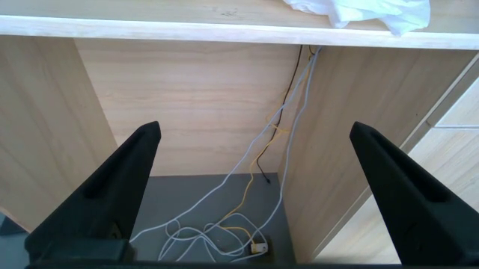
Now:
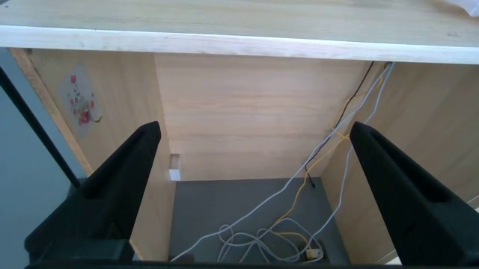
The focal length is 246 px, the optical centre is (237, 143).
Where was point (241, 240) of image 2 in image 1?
[187, 234]
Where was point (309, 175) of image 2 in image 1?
[262, 171]
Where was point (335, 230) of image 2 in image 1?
[284, 225]
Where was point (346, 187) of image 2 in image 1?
[292, 182]
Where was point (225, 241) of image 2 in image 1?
[170, 235]
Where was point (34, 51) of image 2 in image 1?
out of view
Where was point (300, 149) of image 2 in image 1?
[249, 144]
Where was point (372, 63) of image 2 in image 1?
[299, 54]
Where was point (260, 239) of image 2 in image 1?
[206, 234]
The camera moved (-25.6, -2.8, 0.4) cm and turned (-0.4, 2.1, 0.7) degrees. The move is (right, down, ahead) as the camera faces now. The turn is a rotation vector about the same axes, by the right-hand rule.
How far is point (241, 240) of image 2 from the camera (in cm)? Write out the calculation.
Same point in image 1: (187, 234)
Lens distortion: small
Corrected for the turn = (187, 234) rotated by (0.4, -2.1, -0.7) degrees = (179, 233)
Parallax in x = 179 - 241 = -62 px
Pixels from centre = 179 - 237 = -58 px
Depth = (focal length × move right - pixels from centre × move ahead) / parallax = (246 × (-25.6) - (-58) × 0.4) / (-62) = (-6297.6 - (-23.2)) / (-62) = -6274.4 / (-62) = 101.2 cm
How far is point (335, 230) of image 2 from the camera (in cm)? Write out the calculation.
Same point in image 1: (284, 225)
Lens distortion: small
Corrected for the turn = (284, 225) rotated by (0.4, -2.1, -0.7) degrees = (276, 222)
Parallax in x = 276 - 335 = -59 px
Pixels from centre = 276 - 237 = 39 px
Depth = (focal length × move right - pixels from centre × move ahead) / parallax = (246 × (-25.6) - 39 × 0.4) / (-59) = (-6297.6 - 15.6) / (-59) = -6313.2 / (-59) = 107.0 cm
